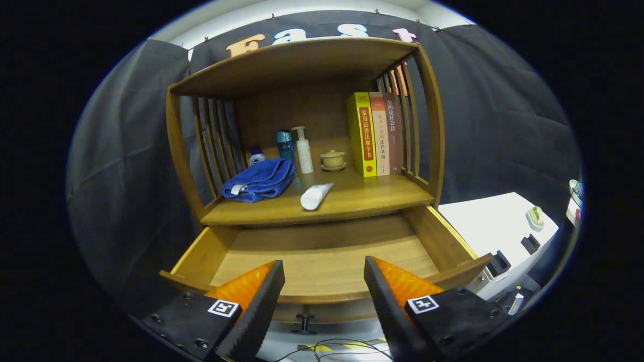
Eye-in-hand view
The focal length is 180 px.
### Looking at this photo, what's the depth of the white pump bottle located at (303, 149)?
60.5 cm

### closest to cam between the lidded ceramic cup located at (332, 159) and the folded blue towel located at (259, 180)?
the folded blue towel

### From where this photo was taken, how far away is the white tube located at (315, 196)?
34.0 cm

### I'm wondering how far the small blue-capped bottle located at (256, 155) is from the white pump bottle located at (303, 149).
17.8 cm

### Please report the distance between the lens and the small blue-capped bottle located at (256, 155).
61.8 cm

